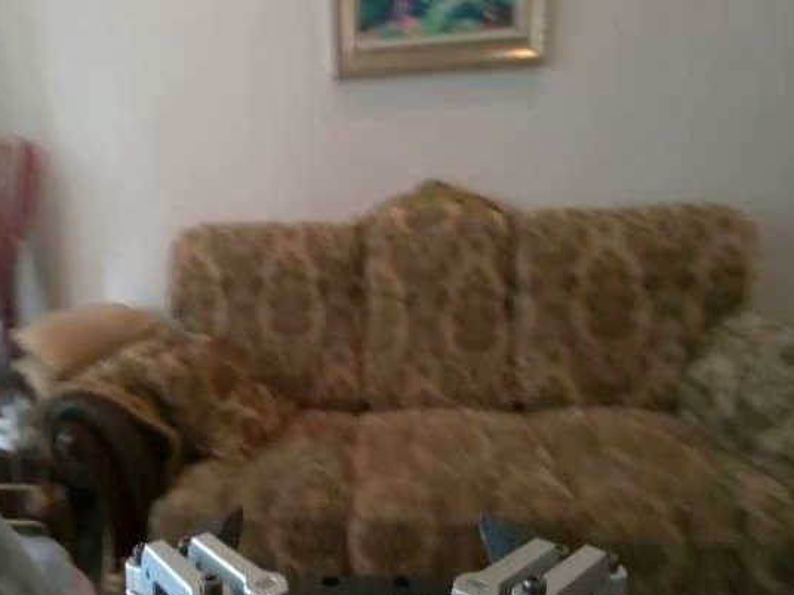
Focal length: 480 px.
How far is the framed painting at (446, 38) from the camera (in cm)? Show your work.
True size: about 79.1 cm
Endpoints: (337, 38), (545, 38)
Size in pixels = 545 - 337 = 208 px
Distance = focal length * true size / size in pixels = 480 * 79.1 / 208 = 182.5 cm
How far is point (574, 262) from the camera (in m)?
1.641
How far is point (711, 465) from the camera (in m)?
1.258
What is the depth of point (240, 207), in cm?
207.4
